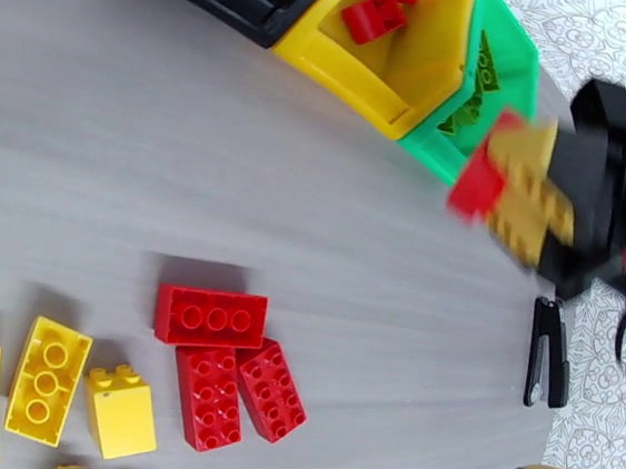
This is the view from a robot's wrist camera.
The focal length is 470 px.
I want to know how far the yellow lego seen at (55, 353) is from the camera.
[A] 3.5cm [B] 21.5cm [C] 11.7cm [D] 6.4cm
B

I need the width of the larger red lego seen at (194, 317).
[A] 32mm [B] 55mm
A

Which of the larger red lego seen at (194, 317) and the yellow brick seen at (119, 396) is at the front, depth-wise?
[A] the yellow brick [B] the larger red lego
A

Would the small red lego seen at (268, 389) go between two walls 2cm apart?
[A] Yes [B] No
B

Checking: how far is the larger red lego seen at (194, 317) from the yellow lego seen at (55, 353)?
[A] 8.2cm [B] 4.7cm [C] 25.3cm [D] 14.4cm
A

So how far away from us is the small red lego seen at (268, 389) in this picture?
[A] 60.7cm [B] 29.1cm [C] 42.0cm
B

